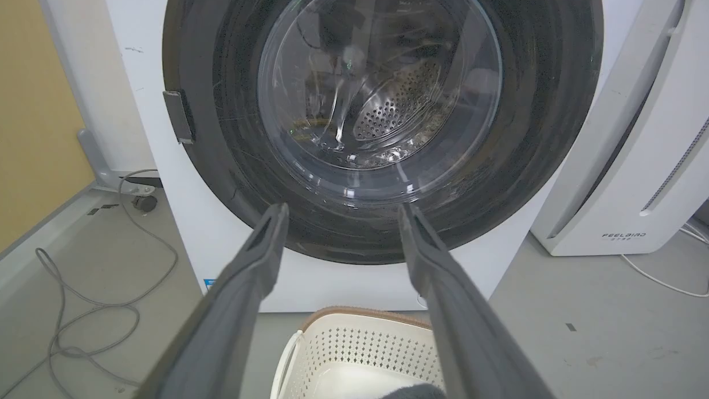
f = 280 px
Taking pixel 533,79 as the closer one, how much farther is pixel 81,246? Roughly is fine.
~46 centimetres

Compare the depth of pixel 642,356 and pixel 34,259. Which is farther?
Pixel 34,259

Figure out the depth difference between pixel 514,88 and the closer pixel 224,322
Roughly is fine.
~27 centimetres

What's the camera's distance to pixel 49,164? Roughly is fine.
~73 centimetres

